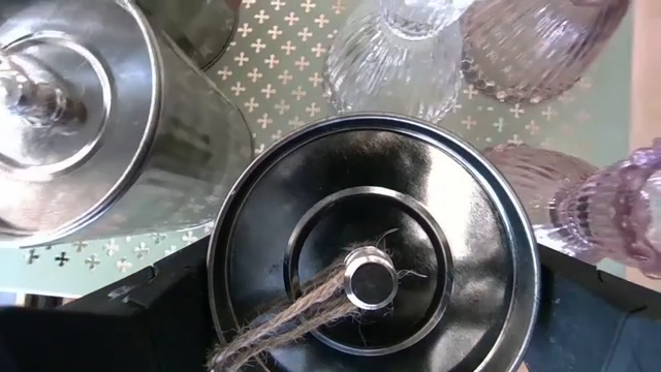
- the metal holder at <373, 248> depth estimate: 79 millimetres
